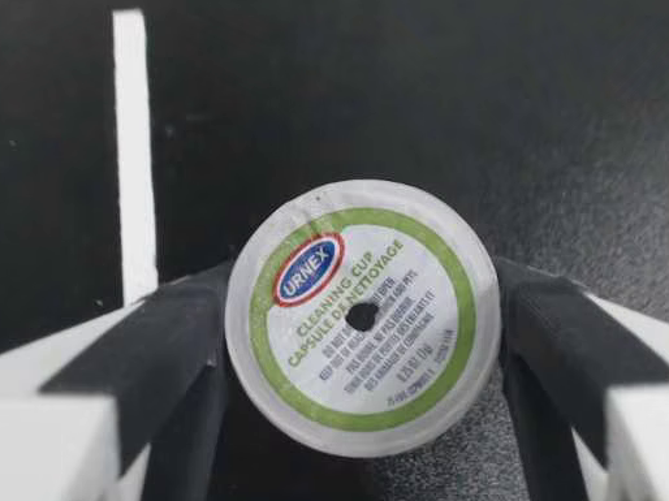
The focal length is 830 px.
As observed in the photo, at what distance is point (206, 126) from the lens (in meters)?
0.226

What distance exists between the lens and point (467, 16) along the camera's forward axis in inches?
9.11

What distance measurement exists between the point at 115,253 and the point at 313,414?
0.394 ft

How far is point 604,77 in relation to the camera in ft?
0.744

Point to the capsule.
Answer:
(365,315)

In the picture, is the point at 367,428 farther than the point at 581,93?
No

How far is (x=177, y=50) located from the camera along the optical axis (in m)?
0.231

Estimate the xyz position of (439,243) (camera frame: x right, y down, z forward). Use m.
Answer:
(0.015, -0.001, 0.116)

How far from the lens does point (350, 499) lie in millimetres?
204

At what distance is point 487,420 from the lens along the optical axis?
208 mm

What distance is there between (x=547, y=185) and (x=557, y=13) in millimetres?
51

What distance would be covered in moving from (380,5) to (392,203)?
132 millimetres

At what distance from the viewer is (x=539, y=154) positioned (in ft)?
0.729

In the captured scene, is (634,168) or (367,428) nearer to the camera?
(367,428)

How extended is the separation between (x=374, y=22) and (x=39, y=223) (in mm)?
105

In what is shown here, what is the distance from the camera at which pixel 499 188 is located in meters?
0.221

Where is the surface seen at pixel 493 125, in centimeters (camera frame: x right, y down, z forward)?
(4.3, -3.4, 22.4)
